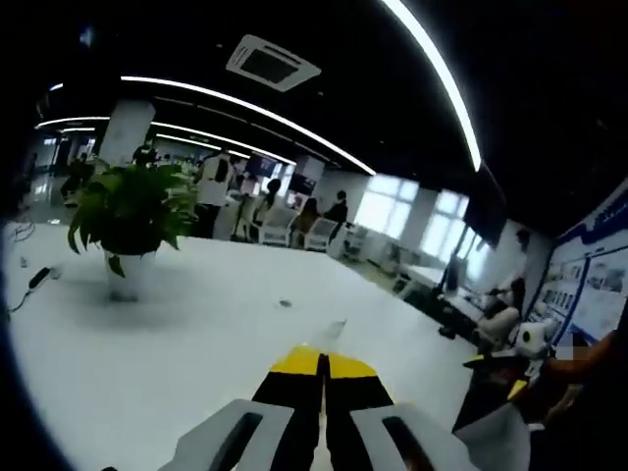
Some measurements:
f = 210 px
**For pixel x=344, y=210 and pixel x=468, y=319, which is farther from the camera? Reply in plain English.**
I think pixel x=344, y=210.

**So how far away from us is pixel x=415, y=288 in this picture in metres? Reply in plain English.**
Around 2.3 m.

**What's the depth of pixel x=396, y=258 in this frame in metres? Reply in plain English.**
About 4.8 m from the camera.

**If you measured straight from pixel x=344, y=210 to pixel x=261, y=211 with a ruler, what would you get in metres? Reply in plain English.**
approx 1.6 m

**Judge whether pixel x=370, y=196 lies more than 3 m away from the camera.**
yes

**What is the range offset of pixel x=261, y=211 behind pixel x=185, y=380 in metres? Reply in plain English.**
It's 2.5 m deeper.

